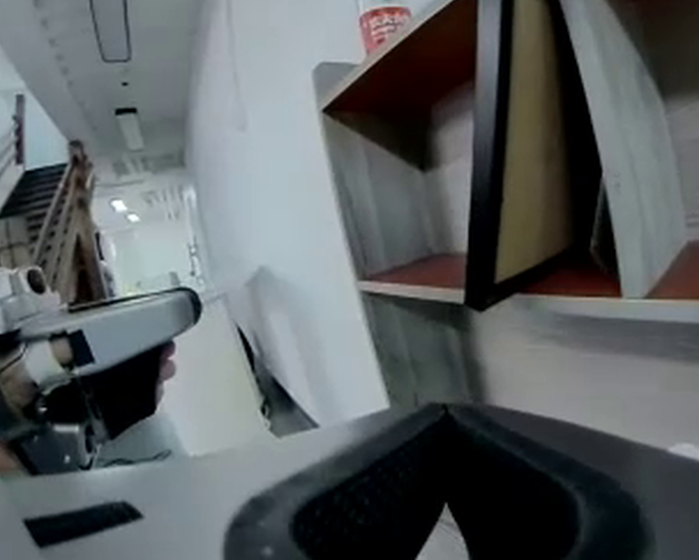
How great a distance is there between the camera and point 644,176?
14.1cm

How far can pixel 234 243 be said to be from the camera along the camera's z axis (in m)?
2.039

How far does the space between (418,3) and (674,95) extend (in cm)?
33.9

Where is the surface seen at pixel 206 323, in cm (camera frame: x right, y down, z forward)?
(-47.0, 14.6, 116.3)

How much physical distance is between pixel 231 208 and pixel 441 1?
5.939ft

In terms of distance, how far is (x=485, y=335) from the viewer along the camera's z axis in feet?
1.417

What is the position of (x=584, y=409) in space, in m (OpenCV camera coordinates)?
(0.250, 0.152, 0.320)

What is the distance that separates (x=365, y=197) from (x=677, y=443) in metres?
0.434

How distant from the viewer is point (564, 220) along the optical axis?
0.218 m

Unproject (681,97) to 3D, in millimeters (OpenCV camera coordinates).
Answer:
(238, -133, 160)

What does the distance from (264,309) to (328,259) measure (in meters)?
0.997

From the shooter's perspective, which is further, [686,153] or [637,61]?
[686,153]

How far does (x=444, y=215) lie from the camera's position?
435 millimetres

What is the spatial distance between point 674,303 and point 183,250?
5238 millimetres

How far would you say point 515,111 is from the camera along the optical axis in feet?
0.496

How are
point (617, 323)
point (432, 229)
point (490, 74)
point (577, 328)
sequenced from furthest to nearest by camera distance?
point (432, 229)
point (577, 328)
point (617, 323)
point (490, 74)

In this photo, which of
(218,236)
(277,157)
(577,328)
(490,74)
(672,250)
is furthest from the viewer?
(218,236)

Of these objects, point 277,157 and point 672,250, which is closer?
point 672,250

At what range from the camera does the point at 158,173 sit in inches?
177.91

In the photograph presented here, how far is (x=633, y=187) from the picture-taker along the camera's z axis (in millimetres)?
131

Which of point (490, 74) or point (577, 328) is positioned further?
point (577, 328)

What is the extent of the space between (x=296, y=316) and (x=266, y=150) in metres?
0.562

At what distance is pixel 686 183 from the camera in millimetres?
177
